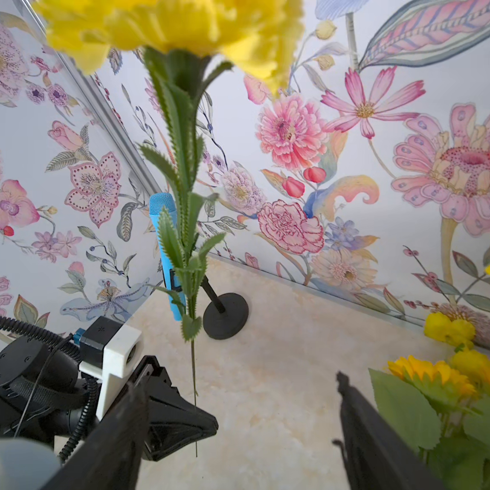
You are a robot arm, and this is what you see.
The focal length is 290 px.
Would you say the stem at [392, 173] is left or right of the gripper?
1: right
2: left
1
Looking at the image, is the sunflower at [443, 384] situated on the gripper's left or right?
1: left
2: right
2
remaining TCP advance to the sunflower at [443, 384]?
1: 486 millimetres
2: 170 millimetres
3: 241 millimetres
4: 342 millimetres
2
How far does the TCP still need to travel forward to reach the level of the stem at [392, 173]?
1: 207 millimetres
2: 299 millimetres
2
